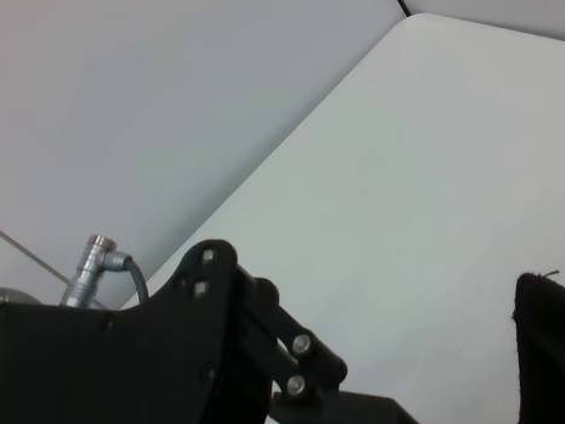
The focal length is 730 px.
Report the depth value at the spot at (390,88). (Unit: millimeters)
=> The camera sees the spot at (390,88) at a depth of 652mm.
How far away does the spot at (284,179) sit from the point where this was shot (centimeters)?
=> The spot at (284,179) is at a depth of 65.7cm.
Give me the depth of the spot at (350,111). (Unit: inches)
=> From the lens, the spot at (350,111) is about 26.2in away.
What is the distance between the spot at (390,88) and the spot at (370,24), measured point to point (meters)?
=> The distance of the spot at (390,88) from the spot at (370,24) is about 0.113m.
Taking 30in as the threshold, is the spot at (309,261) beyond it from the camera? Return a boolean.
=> False
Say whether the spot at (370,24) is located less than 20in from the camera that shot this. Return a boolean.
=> False
